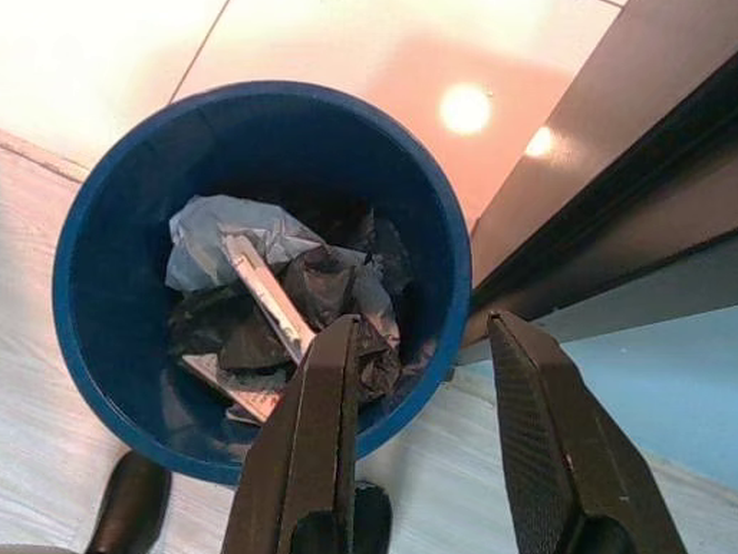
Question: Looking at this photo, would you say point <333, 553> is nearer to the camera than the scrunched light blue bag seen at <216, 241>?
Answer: yes

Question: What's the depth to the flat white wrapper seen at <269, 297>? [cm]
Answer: around 49.2 cm

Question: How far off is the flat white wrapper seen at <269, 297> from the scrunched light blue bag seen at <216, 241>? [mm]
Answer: around 85 mm

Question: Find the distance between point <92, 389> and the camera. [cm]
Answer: around 40.3 cm

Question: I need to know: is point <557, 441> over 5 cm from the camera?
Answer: yes

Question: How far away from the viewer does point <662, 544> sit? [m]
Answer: around 0.066 m

